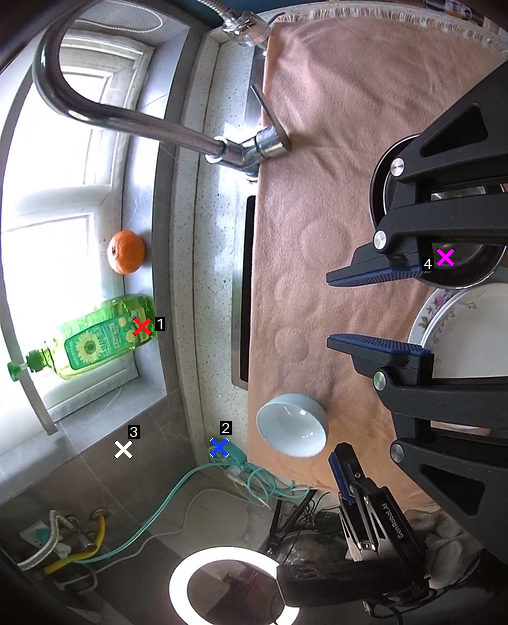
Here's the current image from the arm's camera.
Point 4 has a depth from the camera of 6.8 in.
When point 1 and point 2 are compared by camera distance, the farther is point 2.
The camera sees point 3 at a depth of 13.9 in.
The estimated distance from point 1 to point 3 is 10.2 in.
